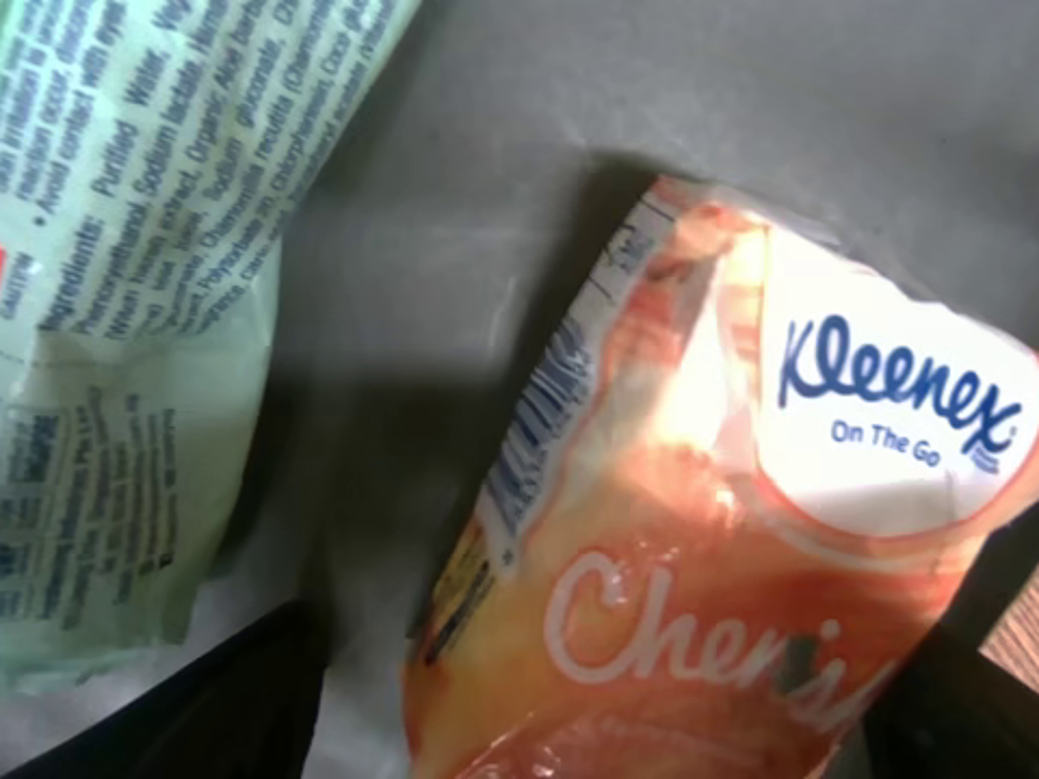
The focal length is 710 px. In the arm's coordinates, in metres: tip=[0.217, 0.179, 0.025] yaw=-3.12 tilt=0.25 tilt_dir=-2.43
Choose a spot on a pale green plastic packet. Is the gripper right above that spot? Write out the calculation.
Pale green plastic packet: at (113, 128)
Spot straight below the gripper: (573, 639)
Error right in the picture ≈ -0.041 m
Error up in the picture ≈ 0.063 m
Picture right, in the arm's axes = (cos(yaw), sin(yaw)) = (cos(-3.12), sin(-3.12)) = (-1.000, -0.022)
Picture up, in the arm's axes = (-sin(yaw), cos(yaw)) = (0.022, -1.000)
Move = error right × picture right + error up × picture up = -0.041 × (-1.000, -0.022) + 0.063 × (0.022, -1.000) = (0.042, -0.062) m
Target = tip + move = (0.217, 0.179) + (0.042, -0.062) = (0.259, 0.117) m
Distance to move = √(0.042² + (-0.062)²) = 0.075 m
Lined up (within 0.02 m)? 0.075 ≥ 0.02, so no
